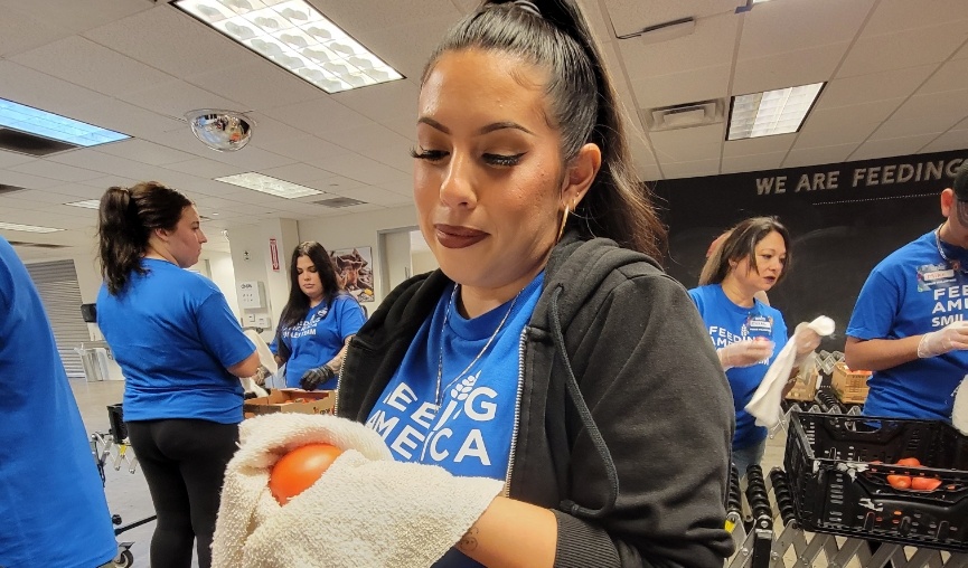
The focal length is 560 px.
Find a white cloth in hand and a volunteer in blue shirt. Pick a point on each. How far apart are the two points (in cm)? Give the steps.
White cloth in hand: at (781, 374), depth ≈ 161.6 cm
Volunteer in blue shirt: at (748, 320), depth ≈ 179.5 cm
Gap across the image ≈ 14.5 cm
Depth gap = 179.5 - 161.6 = 17.9 cm
Distance = √(gap across the image² + depth gap²) = √(14.5² + 17.9²) = 23.0 cm
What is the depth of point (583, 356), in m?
0.66
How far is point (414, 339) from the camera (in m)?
0.85
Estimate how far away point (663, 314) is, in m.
0.63
